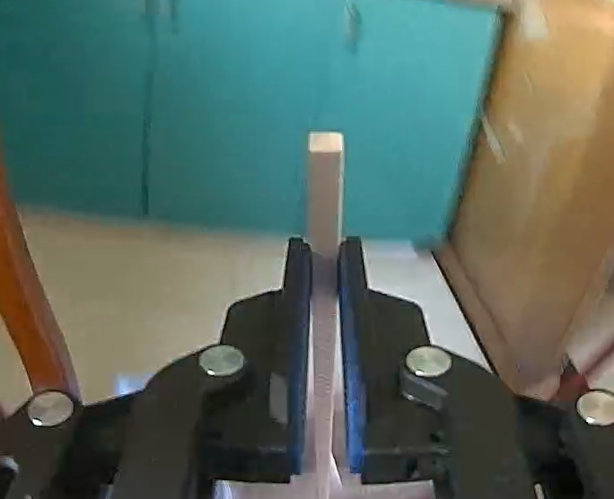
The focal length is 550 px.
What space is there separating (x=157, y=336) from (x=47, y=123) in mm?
587

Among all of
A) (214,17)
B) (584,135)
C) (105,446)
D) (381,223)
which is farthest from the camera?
(381,223)

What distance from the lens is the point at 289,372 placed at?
0.291ft

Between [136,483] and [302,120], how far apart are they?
1302 mm

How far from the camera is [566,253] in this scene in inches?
40.03

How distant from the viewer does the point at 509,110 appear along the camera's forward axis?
1.265 metres

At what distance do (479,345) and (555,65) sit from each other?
2.286 feet

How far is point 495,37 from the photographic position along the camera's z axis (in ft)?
4.103

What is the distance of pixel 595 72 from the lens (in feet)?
3.030

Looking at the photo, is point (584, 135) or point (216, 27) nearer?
point (584, 135)

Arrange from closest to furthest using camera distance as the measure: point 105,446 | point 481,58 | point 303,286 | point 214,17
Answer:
point 105,446
point 303,286
point 214,17
point 481,58

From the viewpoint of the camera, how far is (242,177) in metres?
1.391

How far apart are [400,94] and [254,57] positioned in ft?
1.227

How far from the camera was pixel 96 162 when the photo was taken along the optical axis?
1.319 meters

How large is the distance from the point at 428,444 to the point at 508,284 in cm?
125.4

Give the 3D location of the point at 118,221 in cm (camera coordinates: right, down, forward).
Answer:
(-51.0, -6.2, 143.8)

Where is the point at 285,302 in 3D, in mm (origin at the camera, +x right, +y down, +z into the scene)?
(-4, 10, 104)

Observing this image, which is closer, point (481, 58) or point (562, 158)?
point (562, 158)

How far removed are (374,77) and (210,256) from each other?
2.042 feet

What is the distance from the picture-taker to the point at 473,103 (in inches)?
53.14

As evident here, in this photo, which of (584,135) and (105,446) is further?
(584,135)

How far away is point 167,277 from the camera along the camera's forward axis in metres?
1.335

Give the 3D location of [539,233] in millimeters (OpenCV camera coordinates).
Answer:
(502, -17, 1130)
